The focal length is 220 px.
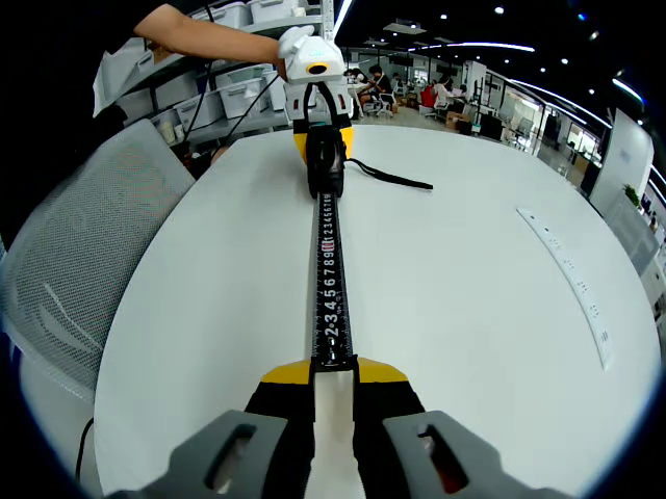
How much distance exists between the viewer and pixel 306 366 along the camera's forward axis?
9.3 centimetres

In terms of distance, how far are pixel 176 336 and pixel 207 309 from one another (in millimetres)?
41

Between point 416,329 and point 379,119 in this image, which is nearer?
point 416,329

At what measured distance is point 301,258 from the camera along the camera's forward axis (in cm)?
20.7

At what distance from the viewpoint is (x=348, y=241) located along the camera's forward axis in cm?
22.1

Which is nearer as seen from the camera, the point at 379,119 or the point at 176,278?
the point at 176,278

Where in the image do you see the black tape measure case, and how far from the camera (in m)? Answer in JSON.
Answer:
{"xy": [325, 156], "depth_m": 0.236}

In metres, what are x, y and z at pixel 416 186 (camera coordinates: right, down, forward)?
(0.116, -0.102, 0.293)

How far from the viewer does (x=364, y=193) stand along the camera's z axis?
284 millimetres

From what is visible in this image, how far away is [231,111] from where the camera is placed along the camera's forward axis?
1.041 meters

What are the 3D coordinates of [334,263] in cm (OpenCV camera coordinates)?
(-0.2, 0.5, 17.7)

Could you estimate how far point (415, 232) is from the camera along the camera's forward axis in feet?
0.752

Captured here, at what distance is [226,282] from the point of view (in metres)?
0.188

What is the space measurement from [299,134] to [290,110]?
4.0cm

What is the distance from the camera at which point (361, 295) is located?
0.580ft

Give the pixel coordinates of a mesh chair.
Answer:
[95,251]

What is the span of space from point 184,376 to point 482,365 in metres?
0.232

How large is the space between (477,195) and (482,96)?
215.29 inches

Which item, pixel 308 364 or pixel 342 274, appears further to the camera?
pixel 342 274

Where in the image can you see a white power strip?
[574,278]
